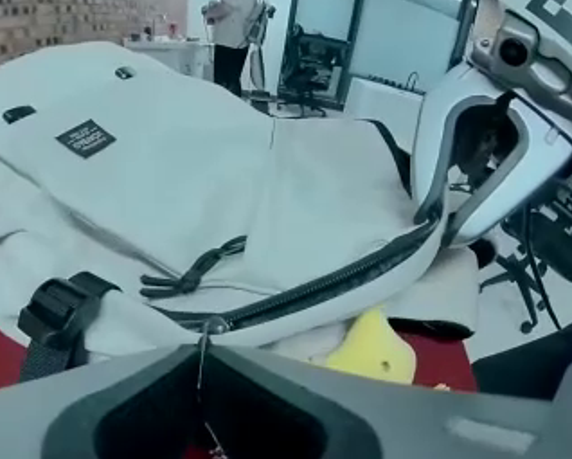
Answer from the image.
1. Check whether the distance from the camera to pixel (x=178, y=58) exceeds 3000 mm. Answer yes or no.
no
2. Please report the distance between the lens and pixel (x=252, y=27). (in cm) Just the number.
201.8
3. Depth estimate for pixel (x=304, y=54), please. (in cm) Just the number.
340.2
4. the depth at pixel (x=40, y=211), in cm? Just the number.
12.2
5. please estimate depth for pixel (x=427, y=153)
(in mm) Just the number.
168
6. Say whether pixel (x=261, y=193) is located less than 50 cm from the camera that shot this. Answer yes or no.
yes
